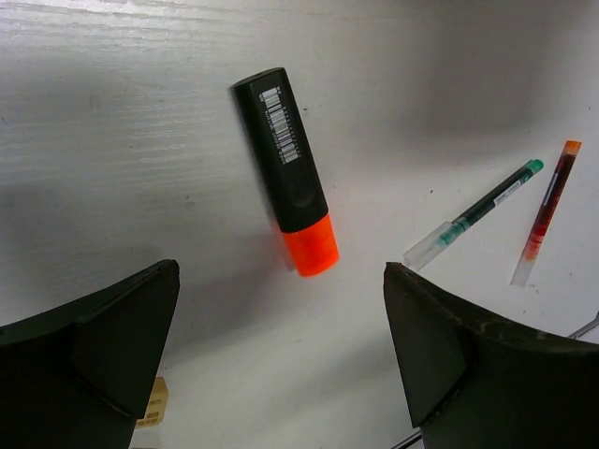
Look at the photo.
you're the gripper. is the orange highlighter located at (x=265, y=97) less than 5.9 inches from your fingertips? Yep.
